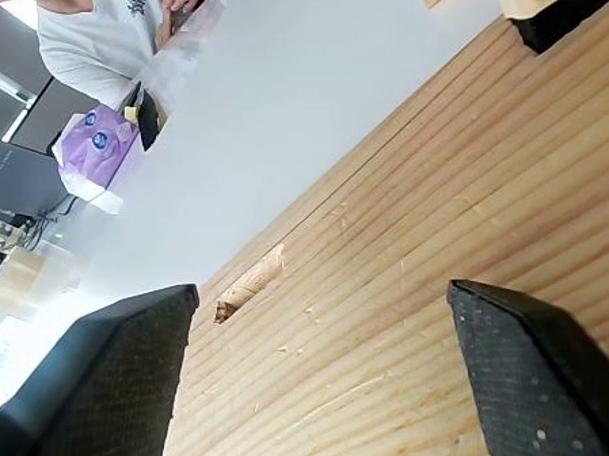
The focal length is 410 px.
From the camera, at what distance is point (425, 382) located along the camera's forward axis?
4.12 inches

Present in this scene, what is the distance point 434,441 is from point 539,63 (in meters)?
0.12

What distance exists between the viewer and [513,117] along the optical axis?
127 millimetres

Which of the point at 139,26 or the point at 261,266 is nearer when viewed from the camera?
the point at 261,266

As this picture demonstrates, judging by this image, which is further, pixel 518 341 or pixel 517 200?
pixel 517 200

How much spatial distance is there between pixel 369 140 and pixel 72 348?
140 mm

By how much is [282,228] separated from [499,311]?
128 mm

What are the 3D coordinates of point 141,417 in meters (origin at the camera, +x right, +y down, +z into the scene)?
(-0.029, 0.034, 0.071)

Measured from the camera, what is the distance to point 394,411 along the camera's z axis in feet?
0.35

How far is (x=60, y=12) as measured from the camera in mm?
989

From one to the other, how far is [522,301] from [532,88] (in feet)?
0.27

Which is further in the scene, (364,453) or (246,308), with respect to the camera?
(246,308)

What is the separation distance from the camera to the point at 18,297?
59.0 centimetres

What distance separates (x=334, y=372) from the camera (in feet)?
0.42

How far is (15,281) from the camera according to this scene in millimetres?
591

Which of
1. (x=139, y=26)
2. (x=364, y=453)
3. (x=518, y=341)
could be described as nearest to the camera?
(x=518, y=341)

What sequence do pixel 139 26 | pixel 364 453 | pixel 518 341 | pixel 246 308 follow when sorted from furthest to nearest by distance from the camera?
1. pixel 139 26
2. pixel 246 308
3. pixel 364 453
4. pixel 518 341

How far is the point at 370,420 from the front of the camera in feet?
0.36

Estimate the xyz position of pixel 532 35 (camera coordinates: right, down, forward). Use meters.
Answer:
(0.071, -0.059, 0.133)

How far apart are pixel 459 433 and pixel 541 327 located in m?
0.04

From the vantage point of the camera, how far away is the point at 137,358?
0.07m

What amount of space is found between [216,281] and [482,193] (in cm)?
14.0

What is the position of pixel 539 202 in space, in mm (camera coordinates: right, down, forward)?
(61, -6, 107)
